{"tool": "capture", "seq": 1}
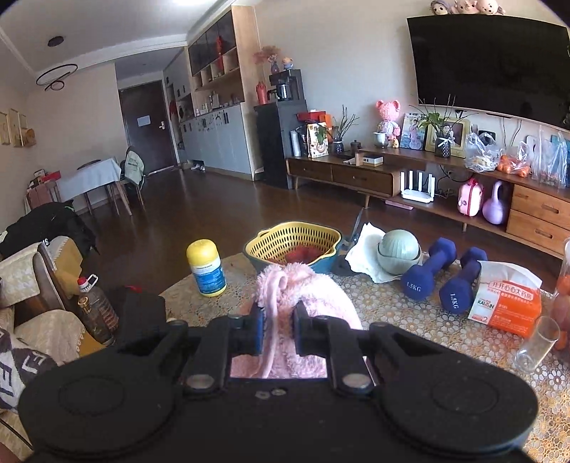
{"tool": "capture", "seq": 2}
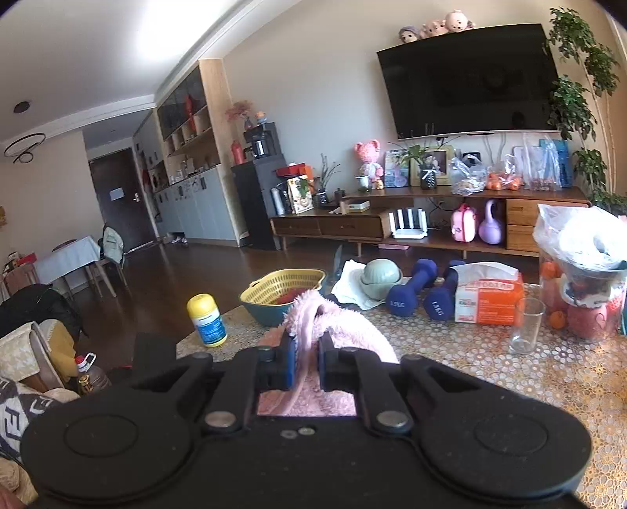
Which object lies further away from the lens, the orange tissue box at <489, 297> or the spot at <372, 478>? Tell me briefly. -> The more distant is the orange tissue box at <489, 297>.
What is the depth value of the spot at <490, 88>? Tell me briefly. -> About 1.23 meters.
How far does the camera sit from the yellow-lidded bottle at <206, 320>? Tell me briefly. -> Somewhere near 0.57 meters.
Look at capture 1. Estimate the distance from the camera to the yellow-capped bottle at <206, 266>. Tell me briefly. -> The yellow-capped bottle at <206, 266> sits about 0.49 meters away.
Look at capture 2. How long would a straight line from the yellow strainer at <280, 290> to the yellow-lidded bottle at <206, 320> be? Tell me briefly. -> My estimate is 0.21 meters.
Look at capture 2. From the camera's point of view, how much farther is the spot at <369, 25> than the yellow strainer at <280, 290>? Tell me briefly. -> My estimate is 0.85 meters.
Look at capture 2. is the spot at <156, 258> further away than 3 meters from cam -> yes
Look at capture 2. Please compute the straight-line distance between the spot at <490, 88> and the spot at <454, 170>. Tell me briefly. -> ~0.62 meters
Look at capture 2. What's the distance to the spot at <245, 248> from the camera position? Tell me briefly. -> Looks like 3.23 meters.
